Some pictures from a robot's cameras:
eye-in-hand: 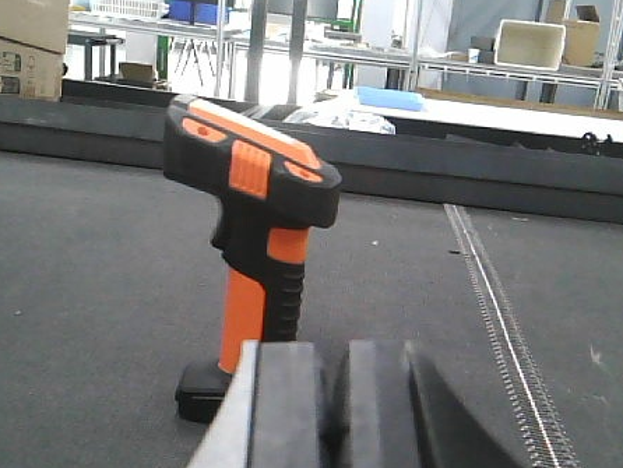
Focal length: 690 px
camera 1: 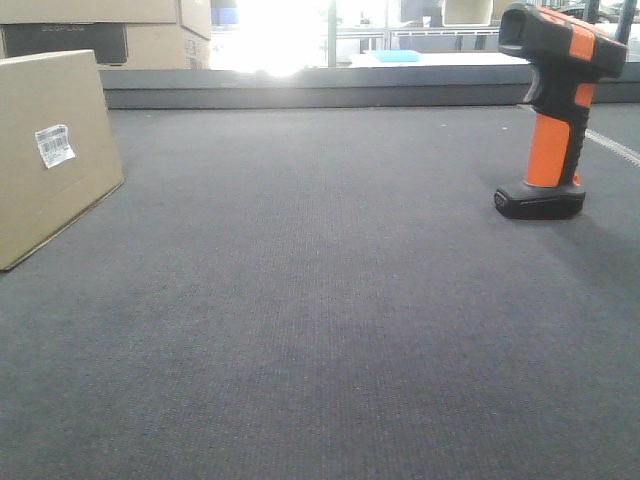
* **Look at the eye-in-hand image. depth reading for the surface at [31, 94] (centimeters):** 114.2
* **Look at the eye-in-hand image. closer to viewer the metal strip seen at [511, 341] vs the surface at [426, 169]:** metal strip seen at [511, 341]
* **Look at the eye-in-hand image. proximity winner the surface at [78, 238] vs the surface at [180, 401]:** surface at [180, 401]
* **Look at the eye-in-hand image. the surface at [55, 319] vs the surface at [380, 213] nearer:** surface at [55, 319]
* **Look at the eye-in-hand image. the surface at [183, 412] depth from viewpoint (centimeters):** 41.7
